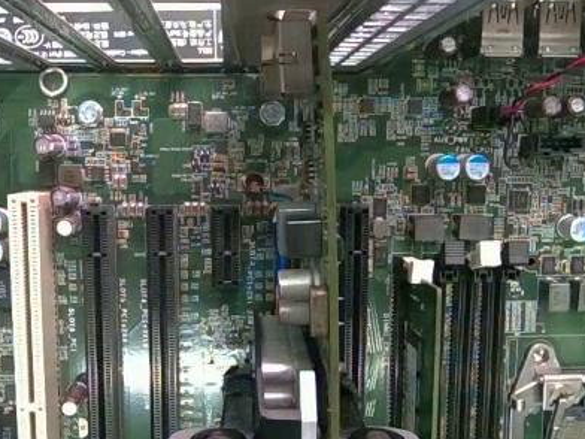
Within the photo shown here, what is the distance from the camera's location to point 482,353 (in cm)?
20.5

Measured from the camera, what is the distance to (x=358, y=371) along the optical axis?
7.70 inches

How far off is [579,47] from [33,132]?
175 millimetres

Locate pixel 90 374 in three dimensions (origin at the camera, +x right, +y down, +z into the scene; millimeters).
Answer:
(-67, 51, 190)

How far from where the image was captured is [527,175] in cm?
20.2

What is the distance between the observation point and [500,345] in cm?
20.4

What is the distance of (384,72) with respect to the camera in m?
0.193

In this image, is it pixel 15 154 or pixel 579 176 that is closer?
pixel 15 154

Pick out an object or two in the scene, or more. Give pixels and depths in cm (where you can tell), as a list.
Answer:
- green motherboard [526, 187]: 20.2 cm
- gpu [326, 290]

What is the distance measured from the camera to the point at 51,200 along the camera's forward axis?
0.590 feet

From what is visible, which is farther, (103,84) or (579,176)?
(579,176)

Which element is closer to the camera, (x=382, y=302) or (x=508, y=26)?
(x=508, y=26)

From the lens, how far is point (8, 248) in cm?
18.1

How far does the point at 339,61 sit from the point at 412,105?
0.118 ft

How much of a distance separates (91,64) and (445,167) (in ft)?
0.378

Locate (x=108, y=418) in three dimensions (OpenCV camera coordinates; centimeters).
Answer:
(-6.1, 6.6, 19.3)

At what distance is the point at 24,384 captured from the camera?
0.585ft

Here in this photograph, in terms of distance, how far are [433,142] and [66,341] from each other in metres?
0.138
